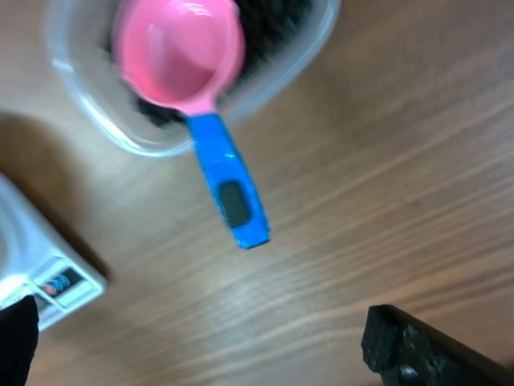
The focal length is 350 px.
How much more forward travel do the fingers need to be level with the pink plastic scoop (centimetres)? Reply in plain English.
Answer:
Along the gripper's pointing direction, the pink plastic scoop lies ahead of the fingertips by 15.2 cm.
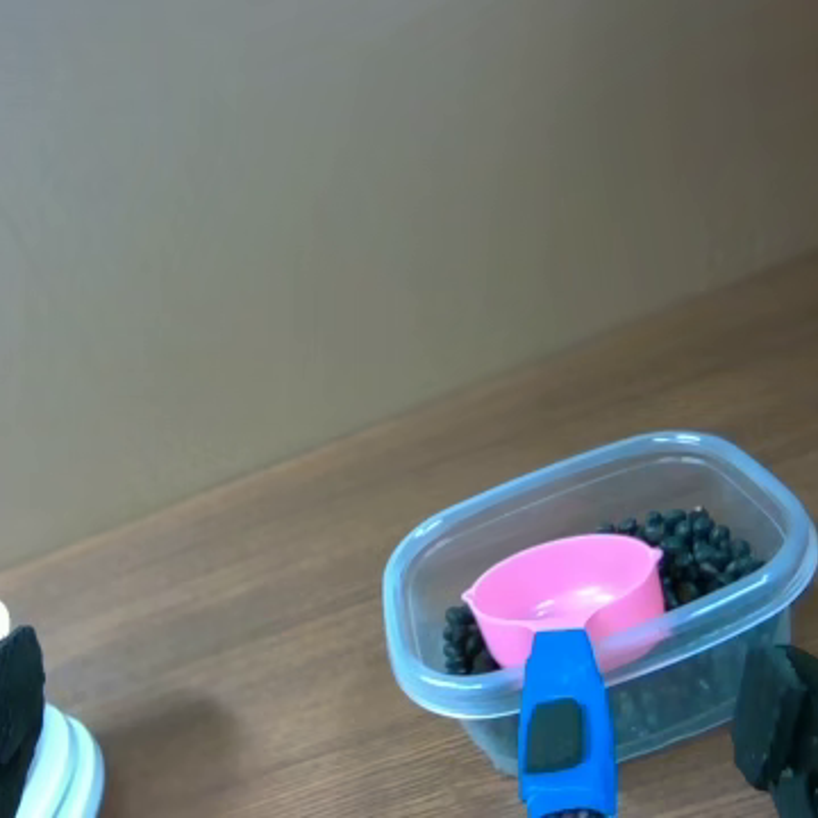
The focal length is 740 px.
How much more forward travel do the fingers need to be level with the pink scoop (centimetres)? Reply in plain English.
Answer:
Along the gripper's pointing direction, the pink scoop lies ahead of the fingertips by 16.6 cm.
